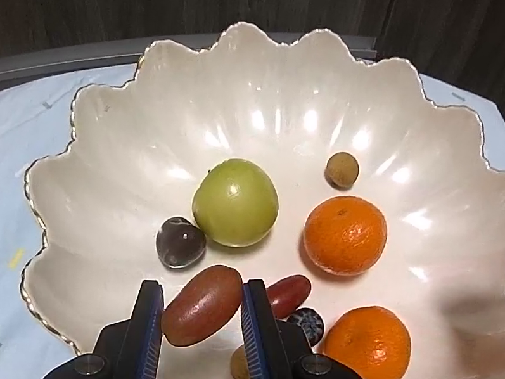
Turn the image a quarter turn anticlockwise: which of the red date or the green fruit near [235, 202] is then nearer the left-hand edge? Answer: the green fruit
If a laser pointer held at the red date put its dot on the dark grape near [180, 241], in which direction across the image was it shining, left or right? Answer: left
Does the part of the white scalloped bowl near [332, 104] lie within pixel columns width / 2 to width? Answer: yes
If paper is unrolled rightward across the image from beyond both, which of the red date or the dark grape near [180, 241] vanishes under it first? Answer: the dark grape
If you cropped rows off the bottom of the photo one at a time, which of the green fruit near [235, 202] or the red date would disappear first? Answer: the red date
